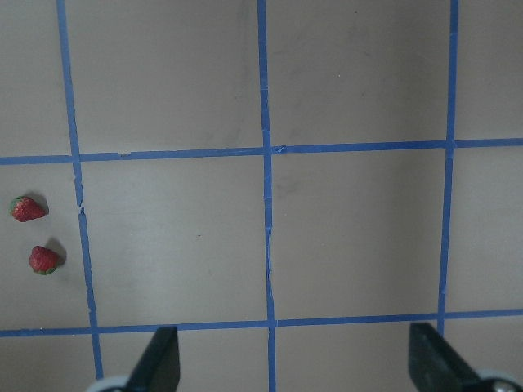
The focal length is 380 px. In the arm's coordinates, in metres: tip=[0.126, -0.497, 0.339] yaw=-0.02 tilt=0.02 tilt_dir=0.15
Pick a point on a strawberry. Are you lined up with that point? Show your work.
Strawberry: pixel (24, 208)
Where the gripper would land: (268, 215)
Offset right in the picture ≈ -0.303 m
Offset up in the picture ≈ 0.021 m
Picture right, in the arm's axes = (cos(yaw), sin(yaw)) = (cos(-0.02), sin(-0.02)) = (1.000, -0.020)
Picture up, in the arm's axes = (-sin(yaw), cos(yaw)) = (0.020, 1.000)
Move = offset right × picture right + offset up × picture up = -0.303 × (1.000, -0.020) + 0.021 × (0.020, 1.000) = (-0.303, 0.027) m
Target = tip + move = (0.126, -0.497) + (-0.303, 0.027) = (-0.177, -0.470) m
Length of the move = √((-0.303)² + 0.027²) = 0.304 m
Lined up (within 0.02 m)? 0.304 ≥ 0.02, so no
